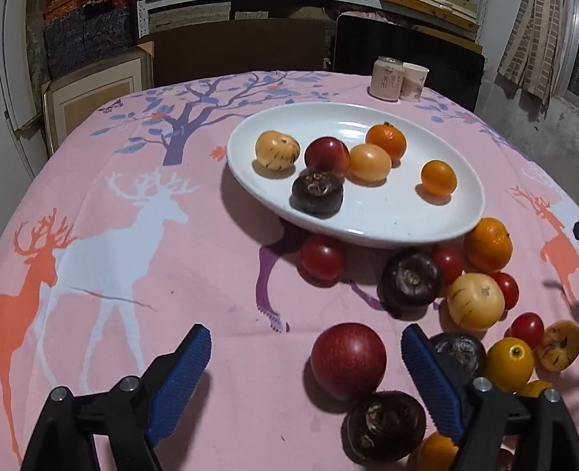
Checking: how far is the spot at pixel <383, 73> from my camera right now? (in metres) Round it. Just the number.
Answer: 0.46
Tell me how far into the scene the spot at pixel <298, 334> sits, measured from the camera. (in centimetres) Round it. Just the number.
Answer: 15
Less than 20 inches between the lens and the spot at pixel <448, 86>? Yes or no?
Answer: no
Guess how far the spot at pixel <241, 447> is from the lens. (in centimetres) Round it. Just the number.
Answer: 10
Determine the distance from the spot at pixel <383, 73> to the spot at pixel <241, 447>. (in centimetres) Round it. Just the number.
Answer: 60
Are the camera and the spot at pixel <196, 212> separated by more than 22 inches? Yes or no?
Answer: no
